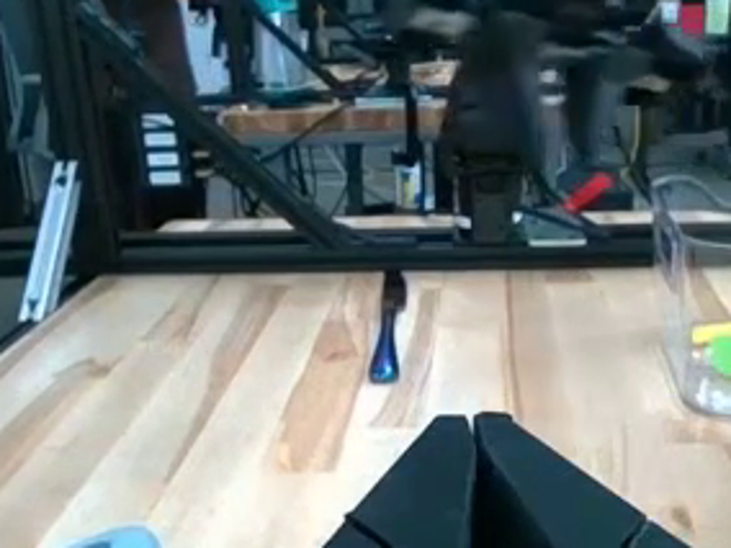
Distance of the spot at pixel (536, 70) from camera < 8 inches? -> Nope
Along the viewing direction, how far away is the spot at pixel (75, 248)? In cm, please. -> 78.2 centimetres
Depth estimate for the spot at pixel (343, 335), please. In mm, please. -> 618 millimetres
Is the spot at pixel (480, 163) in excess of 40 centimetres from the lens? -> Yep
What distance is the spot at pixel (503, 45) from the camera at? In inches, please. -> 18.3 inches
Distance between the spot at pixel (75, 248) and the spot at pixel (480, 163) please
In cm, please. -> 37.5 centimetres
